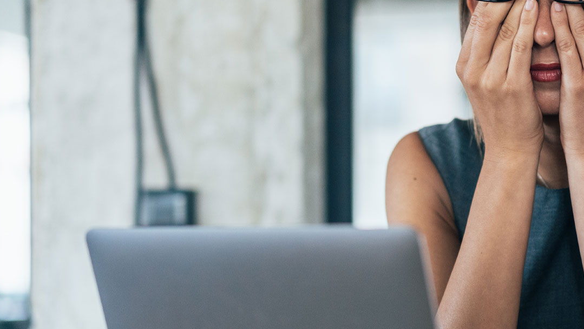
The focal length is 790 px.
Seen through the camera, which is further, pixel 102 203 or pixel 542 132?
pixel 102 203

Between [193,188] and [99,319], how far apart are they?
0.32m

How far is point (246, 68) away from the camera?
1.58 m

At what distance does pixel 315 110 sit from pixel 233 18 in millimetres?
250

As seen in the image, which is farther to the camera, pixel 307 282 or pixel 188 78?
pixel 188 78

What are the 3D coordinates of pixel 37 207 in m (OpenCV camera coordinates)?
(-0.53, 0.09, 1.67)

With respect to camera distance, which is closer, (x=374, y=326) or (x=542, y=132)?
(x=374, y=326)

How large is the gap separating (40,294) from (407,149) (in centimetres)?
90

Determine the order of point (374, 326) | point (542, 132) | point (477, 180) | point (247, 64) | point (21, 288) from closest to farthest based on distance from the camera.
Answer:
point (374, 326)
point (542, 132)
point (477, 180)
point (247, 64)
point (21, 288)

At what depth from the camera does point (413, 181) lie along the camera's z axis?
1088mm

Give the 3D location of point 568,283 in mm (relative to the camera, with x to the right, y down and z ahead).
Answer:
(366, 158, 1028)

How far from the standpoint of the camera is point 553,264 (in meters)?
1.04

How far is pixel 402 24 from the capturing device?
1.83 metres

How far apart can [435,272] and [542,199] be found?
0.18 m

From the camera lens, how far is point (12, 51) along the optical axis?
2118 millimetres

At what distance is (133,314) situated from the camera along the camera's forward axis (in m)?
0.58

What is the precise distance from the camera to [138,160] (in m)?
1.61

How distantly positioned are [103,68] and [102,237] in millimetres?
1112

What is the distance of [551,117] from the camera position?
1007 mm

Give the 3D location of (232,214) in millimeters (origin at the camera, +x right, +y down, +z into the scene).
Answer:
(-118, 100, 1579)

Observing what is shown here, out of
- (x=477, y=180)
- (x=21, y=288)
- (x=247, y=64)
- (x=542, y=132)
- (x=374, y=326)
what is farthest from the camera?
(x=21, y=288)

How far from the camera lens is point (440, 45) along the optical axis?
182 cm
